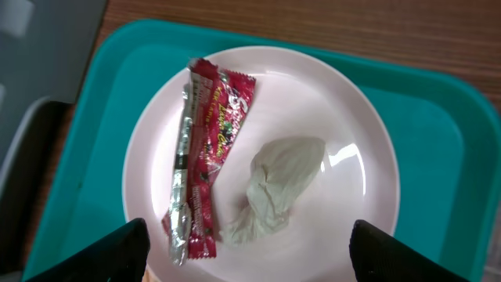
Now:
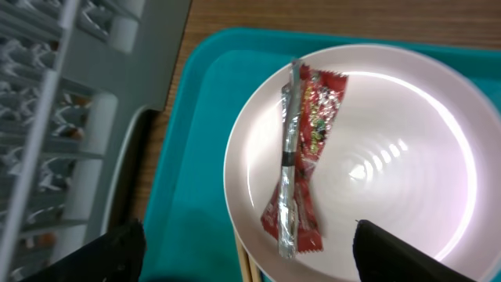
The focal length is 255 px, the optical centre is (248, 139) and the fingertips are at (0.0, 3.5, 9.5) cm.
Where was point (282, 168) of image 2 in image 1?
[174, 170]
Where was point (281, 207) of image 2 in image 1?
[171, 212]
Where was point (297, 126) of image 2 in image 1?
[195, 128]
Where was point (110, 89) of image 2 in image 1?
out of view
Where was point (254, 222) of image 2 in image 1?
[153, 225]
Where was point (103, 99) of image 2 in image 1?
out of view
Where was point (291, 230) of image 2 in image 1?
[182, 236]
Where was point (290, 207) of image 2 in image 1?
[182, 212]
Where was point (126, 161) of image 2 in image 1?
[20, 158]
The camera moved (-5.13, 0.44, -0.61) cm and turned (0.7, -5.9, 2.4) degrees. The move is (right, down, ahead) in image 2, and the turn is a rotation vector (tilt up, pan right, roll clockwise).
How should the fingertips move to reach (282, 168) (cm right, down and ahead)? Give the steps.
Same point in image 1: (174, 170)
Lens distortion: small
Corrected for the turn = (174, 170) rotated by (-0.7, 5.9, -2.4) degrees = (203, 175)
Shift in x = 203 - 282 = -79 px
Pixels from centre = 203 - 248 = -45 px
Depth = (focal length * move right - pixels from centre * move ahead) / shift = (255 * (-5.13) - (-45) * (-0.61)) / (-79) = (-1308.15 - 27.45) / (-79) = -1335.6 / (-79) = 16.9 cm
Right of the camera = (x - centre x) * depth / focal length = (282 - 248) * 16.9 / 255 = 2.3 cm
Down from the camera = (y - centre y) * depth / focal length = (168 - 139) * 16.9 / 255 = 1.9 cm
From the fingertips = (right, down, depth) - fingertips = (2.3, 1.9, 16.9) - (0.0, 3.5, 9.5) = (2.3, -1.6, 7.4) cm
Would the fingertips close on that exact spot? no
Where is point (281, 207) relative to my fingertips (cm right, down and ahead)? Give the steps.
Same point in image 1: (171, 212)
Lens distortion: small
Corrected for the turn = (171, 212) rotated by (-0.7, 5.9, -2.4) degrees = (202, 216)
Shift in x = 202 - 281 = -79 px
Pixels from centre = 202 - 248 = -46 px
Depth = (focal length * move right - pixels from centre * move ahead) / shift = (255 * (-5.13) - (-46) * (-0.61)) / (-79) = (-1308.15 - 28.06) / (-79) = -1336.21 / (-79) = 16.9 cm
Right of the camera = (x - centre x) * depth / focal length = (281 - 248) * 16.9 / 255 = 2.2 cm
Down from the camera = (y - centre y) * depth / focal length = (207 - 139) * 16.9 / 255 = 4.5 cm
From the fingertips = (right, down, depth) - fingertips = (2.2, 4.5, 16.9) - (0.0, 3.5, 9.5) = (2.2, 1.0, 7.4) cm
Would the fingertips close on that exact spot? no
